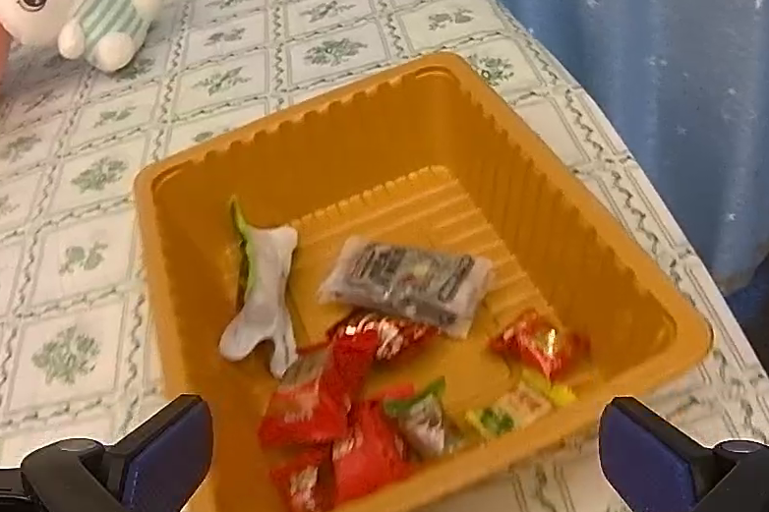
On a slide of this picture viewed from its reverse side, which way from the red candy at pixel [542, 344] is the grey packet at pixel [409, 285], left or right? right
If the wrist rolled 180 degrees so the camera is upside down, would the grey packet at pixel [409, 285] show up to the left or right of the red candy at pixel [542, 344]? right
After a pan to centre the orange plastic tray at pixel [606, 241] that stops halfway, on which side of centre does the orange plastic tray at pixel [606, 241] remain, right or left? right
